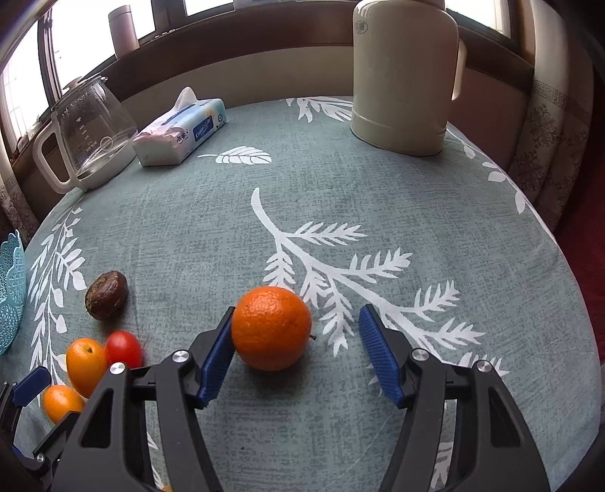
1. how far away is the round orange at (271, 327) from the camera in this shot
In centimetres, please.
8.8 centimetres.
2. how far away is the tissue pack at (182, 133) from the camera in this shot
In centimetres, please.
23.8 centimetres.
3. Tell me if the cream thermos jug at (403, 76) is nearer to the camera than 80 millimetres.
Nope.
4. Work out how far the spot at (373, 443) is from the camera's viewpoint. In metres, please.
0.077 metres.
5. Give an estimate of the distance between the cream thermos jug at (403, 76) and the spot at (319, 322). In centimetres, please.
23.4 centimetres.
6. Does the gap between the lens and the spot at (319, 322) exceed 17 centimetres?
Nope.
